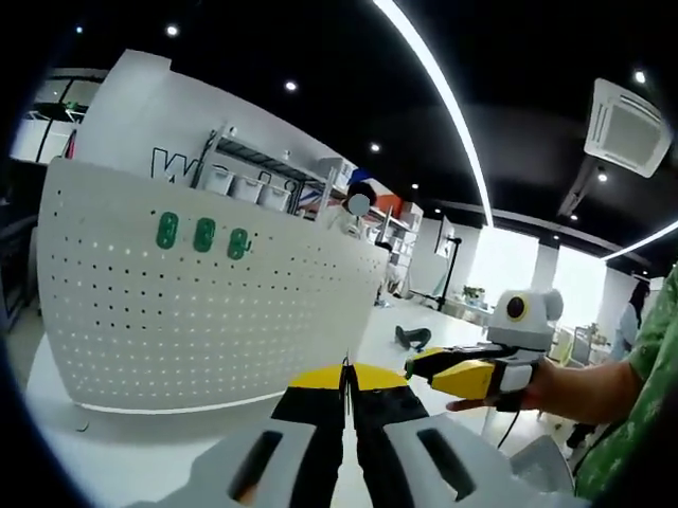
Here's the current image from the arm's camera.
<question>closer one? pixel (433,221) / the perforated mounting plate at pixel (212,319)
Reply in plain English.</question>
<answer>the perforated mounting plate at pixel (212,319)</answer>
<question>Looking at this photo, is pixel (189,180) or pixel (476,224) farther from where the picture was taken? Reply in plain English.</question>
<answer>Pixel (476,224) is the farther one.</answer>
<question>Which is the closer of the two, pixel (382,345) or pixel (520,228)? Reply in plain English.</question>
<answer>Pixel (382,345) is closer to the camera.</answer>
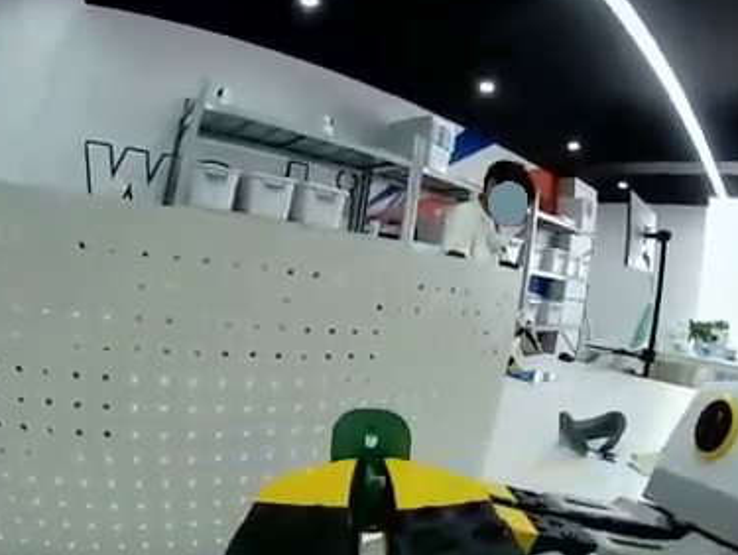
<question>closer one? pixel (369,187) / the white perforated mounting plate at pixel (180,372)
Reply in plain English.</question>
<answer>the white perforated mounting plate at pixel (180,372)</answer>
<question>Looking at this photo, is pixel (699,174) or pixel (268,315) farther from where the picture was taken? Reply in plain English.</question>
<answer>Pixel (699,174) is the farther one.</answer>
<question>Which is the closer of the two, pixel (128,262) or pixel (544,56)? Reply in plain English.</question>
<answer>Pixel (128,262) is closer to the camera.</answer>
